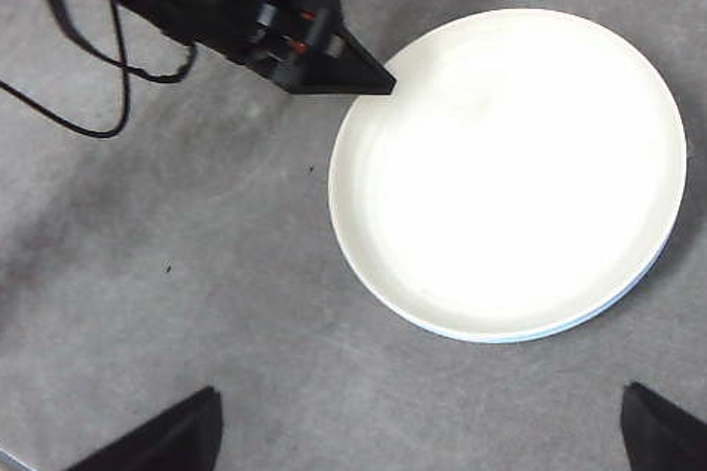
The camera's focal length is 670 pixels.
Input: What distance is the white plate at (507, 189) from the robot's fingertips in mm?
Output: 302
